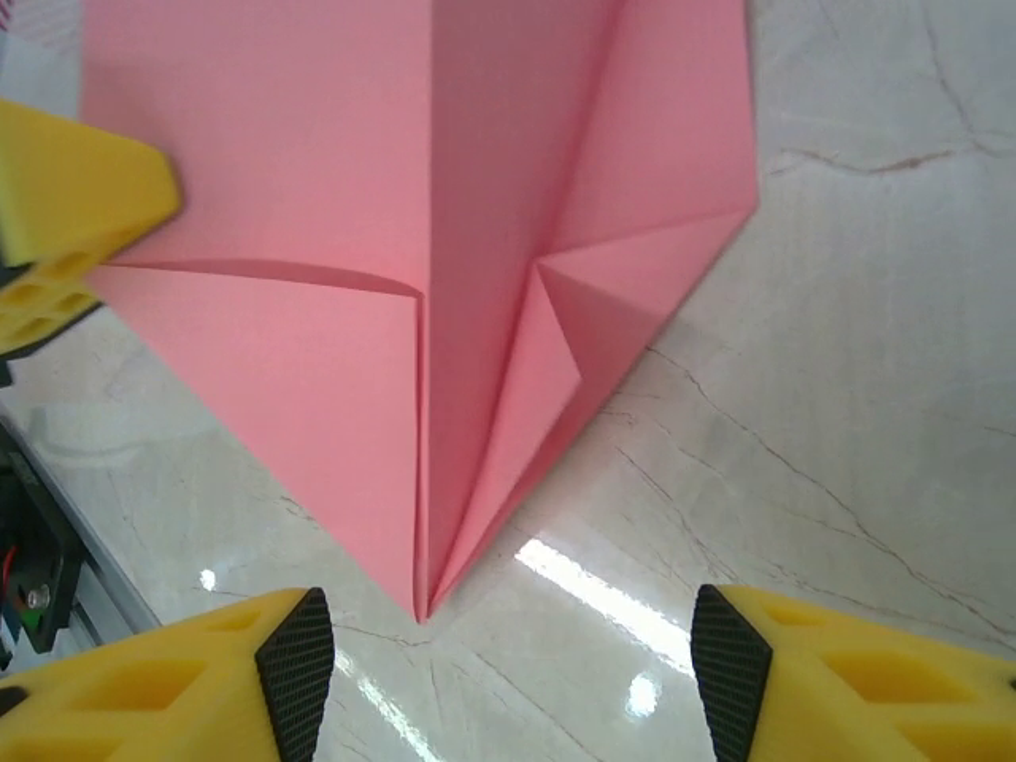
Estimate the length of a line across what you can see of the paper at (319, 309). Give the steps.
Physical size ≈ 13.1 cm
Edge pixels: (115, 309), (673, 309)
Size in pixels = 673 - 115 = 558 px
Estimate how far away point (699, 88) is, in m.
0.14
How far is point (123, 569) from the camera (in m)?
0.31
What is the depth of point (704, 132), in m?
0.14
